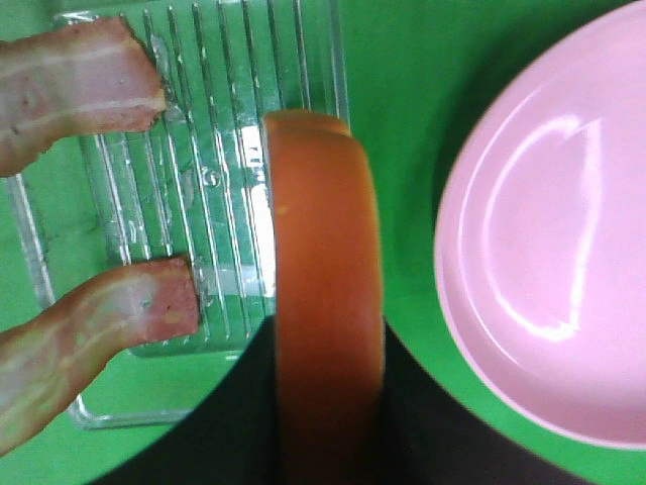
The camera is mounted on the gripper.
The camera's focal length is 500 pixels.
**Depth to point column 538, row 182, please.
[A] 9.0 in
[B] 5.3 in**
[A]

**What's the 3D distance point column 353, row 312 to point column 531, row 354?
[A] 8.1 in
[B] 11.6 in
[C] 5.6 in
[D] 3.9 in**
[A]

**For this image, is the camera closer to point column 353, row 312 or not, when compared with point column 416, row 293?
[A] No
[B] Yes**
[B]

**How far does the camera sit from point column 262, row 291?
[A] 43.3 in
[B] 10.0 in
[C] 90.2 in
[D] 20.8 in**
[B]

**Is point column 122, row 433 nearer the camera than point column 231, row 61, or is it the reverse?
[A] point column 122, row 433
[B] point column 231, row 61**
[B]

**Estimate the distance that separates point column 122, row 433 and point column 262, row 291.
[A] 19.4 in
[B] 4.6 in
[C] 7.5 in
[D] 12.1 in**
[B]

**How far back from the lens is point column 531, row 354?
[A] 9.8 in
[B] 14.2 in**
[A]

